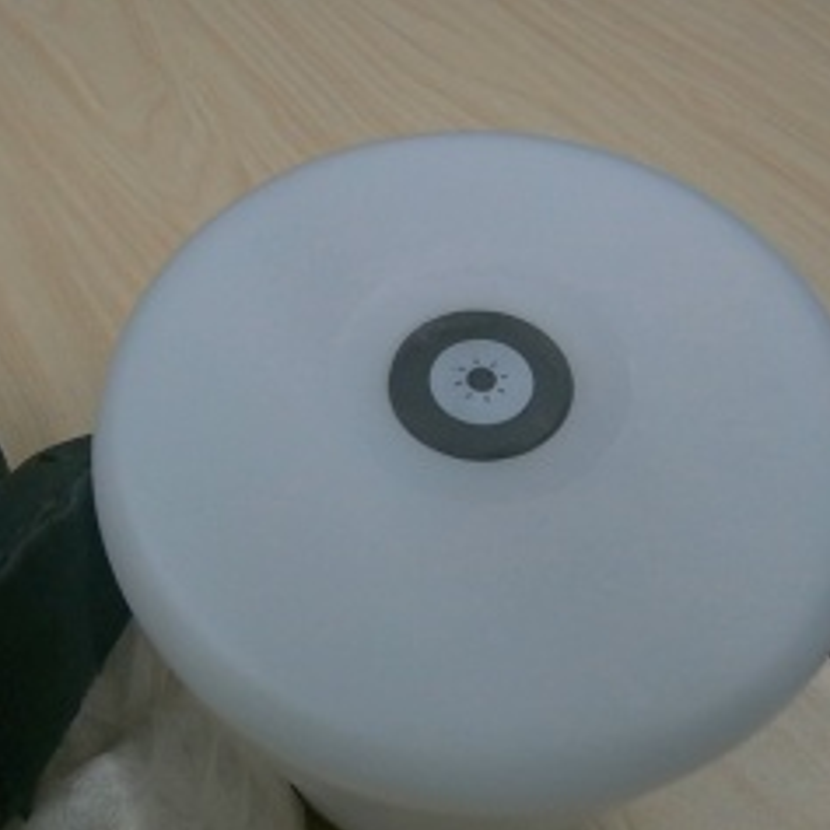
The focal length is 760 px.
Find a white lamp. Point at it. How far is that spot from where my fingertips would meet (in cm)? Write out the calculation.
Where the fingertips would meet: pixel (458, 460), depth ~ 11.2 cm
White lamp: pixel (481, 506), depth ~ 7.2 cm
Forward = object depth - fingertip depth = 7.2 - 11.2 = -4.0 cm
Right of the fingertips ~ -0.1 cm
Down from the fingertips ~ 0.2 cm
Distance = sqrt(forward**2 + right**2 + down**2) = sqrt((-4.0)**2 + (-0.1)**2 + 0.2**2) = 4.0 cm
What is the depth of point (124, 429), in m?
0.077
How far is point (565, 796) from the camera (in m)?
0.062
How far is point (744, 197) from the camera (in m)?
0.267
